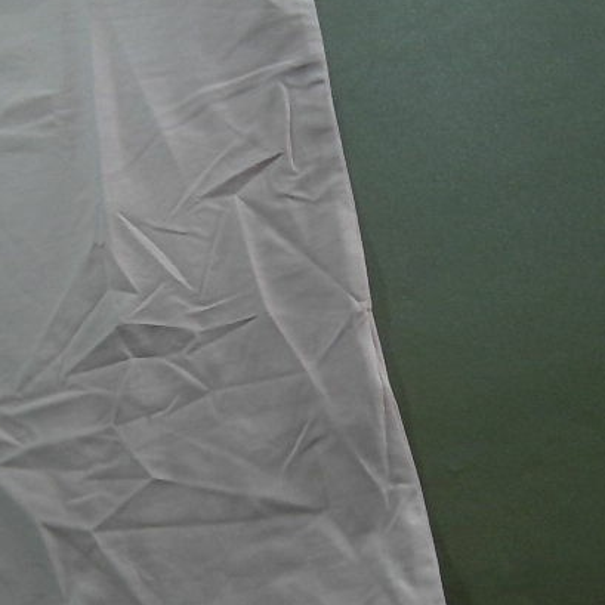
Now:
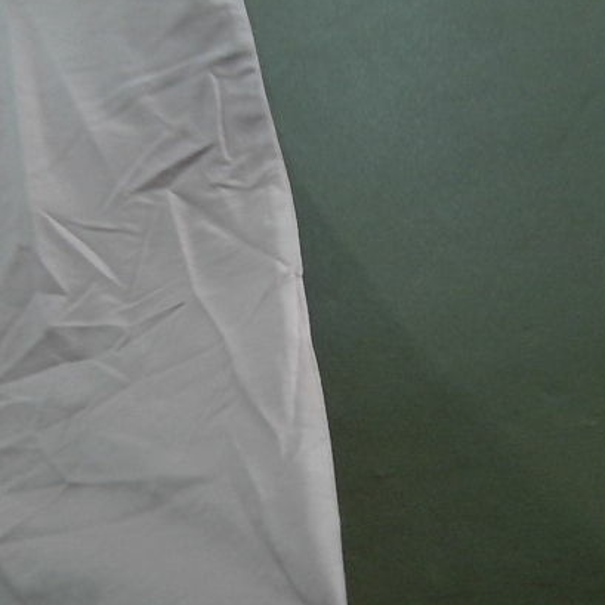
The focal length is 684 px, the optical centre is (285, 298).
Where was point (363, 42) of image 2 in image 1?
[440, 45]
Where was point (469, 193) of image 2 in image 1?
[546, 197]
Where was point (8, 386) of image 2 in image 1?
[87, 374]
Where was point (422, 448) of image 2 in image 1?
[495, 450]
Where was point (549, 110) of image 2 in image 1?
out of view
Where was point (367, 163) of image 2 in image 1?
[443, 165]
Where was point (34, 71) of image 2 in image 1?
[115, 70]
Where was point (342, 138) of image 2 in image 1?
[418, 140]
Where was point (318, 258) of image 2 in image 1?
[392, 258]
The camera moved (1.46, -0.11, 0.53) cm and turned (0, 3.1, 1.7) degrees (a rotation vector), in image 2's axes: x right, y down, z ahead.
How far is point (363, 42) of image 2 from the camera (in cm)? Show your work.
In image 1: (440, 45)
Lens distortion: small
Without the rotation = (440, 45) rotated by (0, -3.1, -1.7) degrees = (394, 44)
Parallax in x = 394 − 363 = 31 px
Pixels from centre = 394 − 285 = 109 px
Depth = (focal length × move right − pixels from centre × move ahead) / parallax = (684 × 1.46 − 109 × 0.53) / 31 = (998.64 − 57.77) / 31 = 940.87 / 31 = 30.4 cm
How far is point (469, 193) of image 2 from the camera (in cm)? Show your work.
In image 1: (546, 197)
Lens distortion: small
Without the rotation = (546, 197) rotated by (0, -3.1, -1.7) degrees = (501, 192)
Parallax in x = 501 − 469 = 32 px
Pixels from centre = 501 − 285 = 216 px
Depth = (focal length × move right − pixels from centre × move ahead) / parallax = (684 × 1.46 − 216 × 0.53) / 32 = (998.64 − 114.48) / 32 = 884.16 / 32 = 27.6 cm
